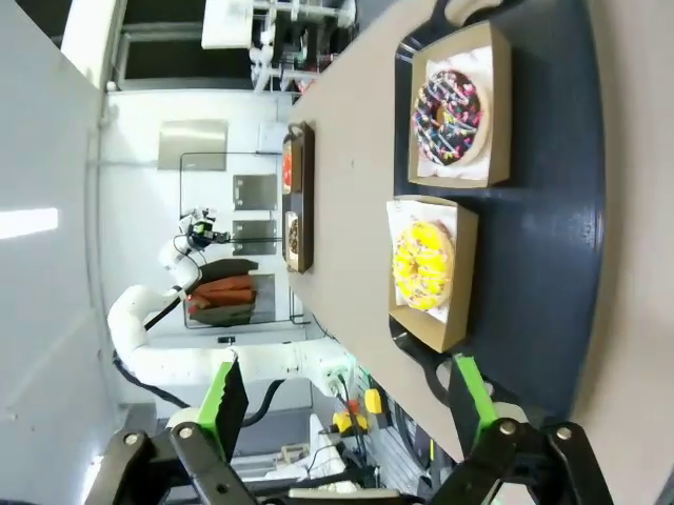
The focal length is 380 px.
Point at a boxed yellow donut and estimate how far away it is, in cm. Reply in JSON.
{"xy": [434, 231], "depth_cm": 36.9}
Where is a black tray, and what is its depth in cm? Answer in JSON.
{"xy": [541, 218], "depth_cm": 27.0}
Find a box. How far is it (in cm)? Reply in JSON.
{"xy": [438, 336], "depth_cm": 37.4}
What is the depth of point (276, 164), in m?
4.262
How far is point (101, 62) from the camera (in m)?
3.061
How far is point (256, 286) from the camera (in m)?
4.340
